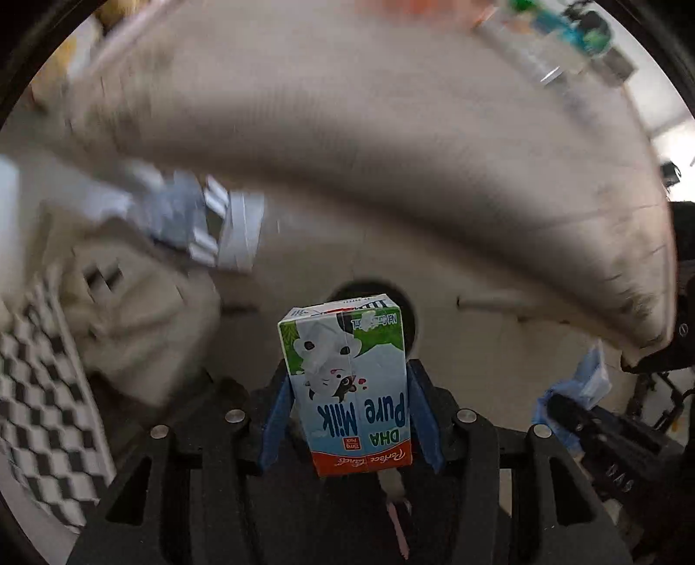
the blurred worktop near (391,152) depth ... 15 cm
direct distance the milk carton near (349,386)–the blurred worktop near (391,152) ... 14 cm
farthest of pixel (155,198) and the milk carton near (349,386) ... Pixel (155,198)
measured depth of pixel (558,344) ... 91 cm
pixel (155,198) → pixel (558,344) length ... 163 cm
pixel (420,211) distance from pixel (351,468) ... 16 cm
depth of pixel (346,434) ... 11 cm
